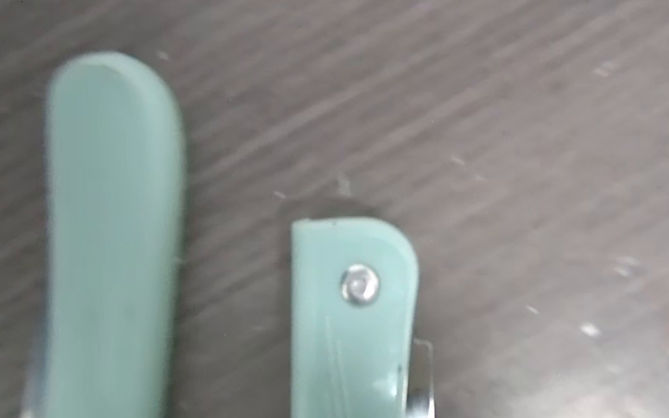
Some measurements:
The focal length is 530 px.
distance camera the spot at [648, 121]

0.092m

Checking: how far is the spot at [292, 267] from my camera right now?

0.087m

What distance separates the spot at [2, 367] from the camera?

0.095m

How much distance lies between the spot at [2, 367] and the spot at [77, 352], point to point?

0.018m

